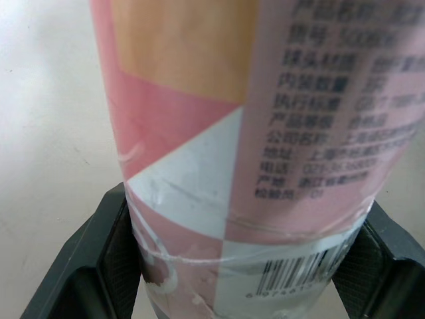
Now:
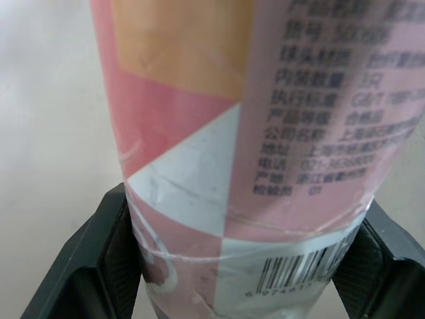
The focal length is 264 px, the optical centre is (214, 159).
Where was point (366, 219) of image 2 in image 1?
on the gripper
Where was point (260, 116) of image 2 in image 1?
moved
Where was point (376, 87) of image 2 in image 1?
moved
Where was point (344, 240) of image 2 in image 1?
on the gripper
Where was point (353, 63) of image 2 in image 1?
moved
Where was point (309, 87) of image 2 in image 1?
moved
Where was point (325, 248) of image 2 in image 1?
on the gripper
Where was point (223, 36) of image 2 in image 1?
moved
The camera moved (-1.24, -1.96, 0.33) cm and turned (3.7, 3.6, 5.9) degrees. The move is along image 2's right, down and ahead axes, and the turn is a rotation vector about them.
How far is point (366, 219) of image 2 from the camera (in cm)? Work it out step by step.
In image 1: it moves with the camera, so can't triangulate
Estimated depth ≈ 6.6 cm
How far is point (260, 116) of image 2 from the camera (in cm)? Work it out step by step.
In image 1: it moved, so can't triangulate
Estimated depth ≈ 4.3 cm
